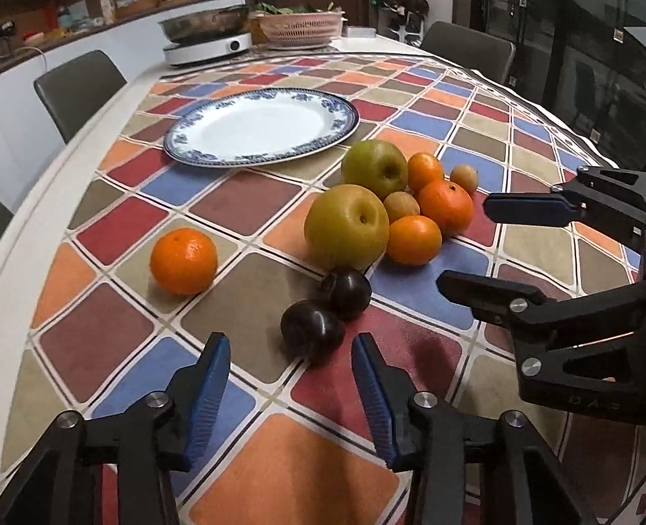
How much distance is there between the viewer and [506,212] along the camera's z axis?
159 millimetres

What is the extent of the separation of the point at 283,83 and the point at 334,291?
0.440m

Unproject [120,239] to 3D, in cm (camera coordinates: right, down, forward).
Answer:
(-15.7, -1.8, 20.9)

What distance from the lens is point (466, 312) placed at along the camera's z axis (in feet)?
0.552

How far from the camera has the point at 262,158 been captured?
257mm

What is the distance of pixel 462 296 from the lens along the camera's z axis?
0.447 feet

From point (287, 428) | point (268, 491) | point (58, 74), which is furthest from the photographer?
point (58, 74)

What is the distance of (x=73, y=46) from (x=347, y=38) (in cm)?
127.4

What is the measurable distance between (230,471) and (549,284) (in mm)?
223

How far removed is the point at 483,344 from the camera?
0.154 metres

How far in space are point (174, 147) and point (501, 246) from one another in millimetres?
311

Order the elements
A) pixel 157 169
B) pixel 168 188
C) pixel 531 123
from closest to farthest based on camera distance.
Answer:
pixel 168 188 < pixel 157 169 < pixel 531 123

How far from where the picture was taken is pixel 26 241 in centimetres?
21.0

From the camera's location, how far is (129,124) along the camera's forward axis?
381mm

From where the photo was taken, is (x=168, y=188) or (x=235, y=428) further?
(x=168, y=188)

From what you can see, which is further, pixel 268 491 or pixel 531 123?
pixel 531 123

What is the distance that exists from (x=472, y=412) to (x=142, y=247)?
0.232 meters

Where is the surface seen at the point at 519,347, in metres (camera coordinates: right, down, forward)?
(0.072, 0.031, 0.096)

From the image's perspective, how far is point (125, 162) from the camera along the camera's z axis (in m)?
0.295

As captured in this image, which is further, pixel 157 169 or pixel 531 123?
pixel 531 123

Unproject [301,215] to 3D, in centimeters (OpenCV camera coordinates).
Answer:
(-1.5, -3.4, 22.4)

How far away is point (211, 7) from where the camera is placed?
1.312 metres

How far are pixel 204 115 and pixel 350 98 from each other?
200mm
